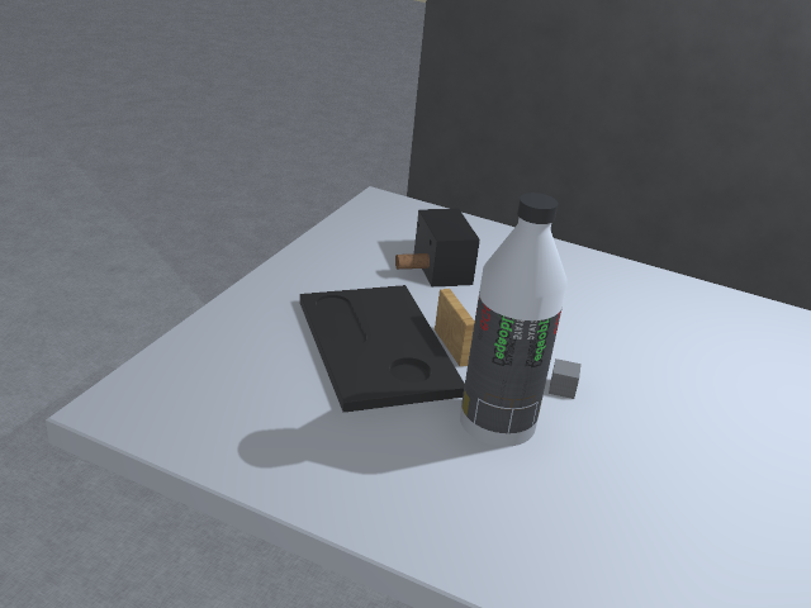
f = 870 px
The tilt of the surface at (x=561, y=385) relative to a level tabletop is 90 degrees.
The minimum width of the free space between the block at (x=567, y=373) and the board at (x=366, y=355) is 83 mm.
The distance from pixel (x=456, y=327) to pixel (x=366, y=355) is 93 mm.
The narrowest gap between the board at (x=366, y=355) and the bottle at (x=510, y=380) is 8 mm.
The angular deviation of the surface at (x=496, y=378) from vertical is 0 degrees.
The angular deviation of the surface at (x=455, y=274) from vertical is 0 degrees.
